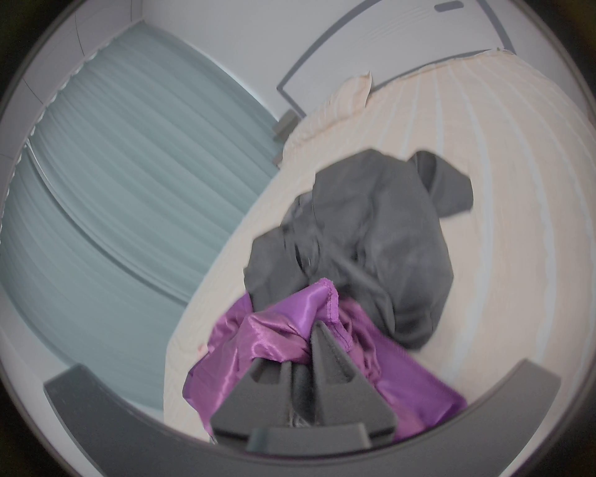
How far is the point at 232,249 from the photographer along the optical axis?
71.6cm

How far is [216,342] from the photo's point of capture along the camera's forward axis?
0.146m

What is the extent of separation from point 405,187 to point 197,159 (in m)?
1.373

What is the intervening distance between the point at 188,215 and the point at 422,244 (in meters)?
1.334

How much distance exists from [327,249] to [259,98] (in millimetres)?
1711

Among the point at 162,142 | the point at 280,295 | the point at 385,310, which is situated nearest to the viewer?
the point at 385,310

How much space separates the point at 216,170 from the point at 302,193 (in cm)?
102.0

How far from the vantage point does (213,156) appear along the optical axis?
43.26 inches

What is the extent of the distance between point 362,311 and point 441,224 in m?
0.144

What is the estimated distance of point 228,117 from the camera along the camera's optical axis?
111.1 cm

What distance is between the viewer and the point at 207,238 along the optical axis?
115.1cm

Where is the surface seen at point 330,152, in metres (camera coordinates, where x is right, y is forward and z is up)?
(0.117, 0.536, 0.313)

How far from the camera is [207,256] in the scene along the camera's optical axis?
1165mm

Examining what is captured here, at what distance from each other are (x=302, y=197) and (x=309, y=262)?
311 millimetres

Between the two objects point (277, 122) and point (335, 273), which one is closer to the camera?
point (335, 273)

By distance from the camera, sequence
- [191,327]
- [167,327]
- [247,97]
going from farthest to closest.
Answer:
[247,97] > [167,327] > [191,327]

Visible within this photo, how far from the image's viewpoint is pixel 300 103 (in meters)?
1.017

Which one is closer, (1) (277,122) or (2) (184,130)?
(2) (184,130)

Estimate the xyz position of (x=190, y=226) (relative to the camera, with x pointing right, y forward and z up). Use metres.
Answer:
(-0.810, 1.073, 0.089)

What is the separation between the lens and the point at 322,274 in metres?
0.137

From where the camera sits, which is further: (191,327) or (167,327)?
(167,327)

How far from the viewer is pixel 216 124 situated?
1067 mm

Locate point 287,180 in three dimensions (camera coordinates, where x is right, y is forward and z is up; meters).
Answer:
(-0.047, 0.705, 0.263)
